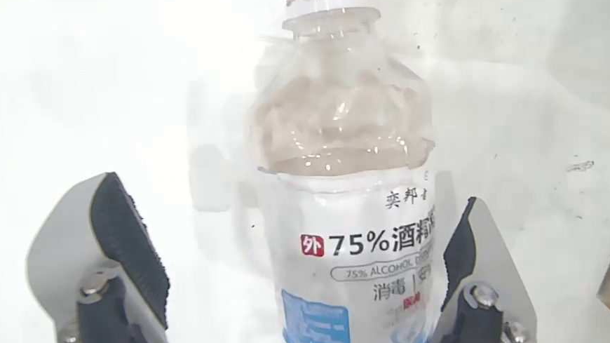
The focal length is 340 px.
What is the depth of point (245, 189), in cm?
16.1
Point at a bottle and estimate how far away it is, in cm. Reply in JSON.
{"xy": [342, 134], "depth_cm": 9.5}
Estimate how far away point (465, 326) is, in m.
0.08
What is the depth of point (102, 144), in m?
0.15
